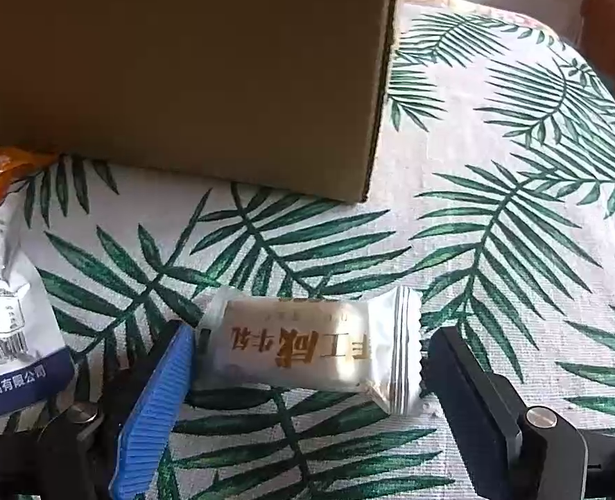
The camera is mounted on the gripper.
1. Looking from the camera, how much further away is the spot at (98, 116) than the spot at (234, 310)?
It's 0.042 m deeper.
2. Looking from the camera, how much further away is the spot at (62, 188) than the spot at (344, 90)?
It's 0.044 m deeper.
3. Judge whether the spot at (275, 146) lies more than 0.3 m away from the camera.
No.
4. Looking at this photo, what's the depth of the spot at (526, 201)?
Estimated at 0.167 m.
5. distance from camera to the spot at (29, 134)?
Close to 0.175 m.
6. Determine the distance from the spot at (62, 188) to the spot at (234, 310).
I get 0.115 m.
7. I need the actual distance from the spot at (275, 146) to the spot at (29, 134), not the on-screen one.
That's roughly 0.132 m.
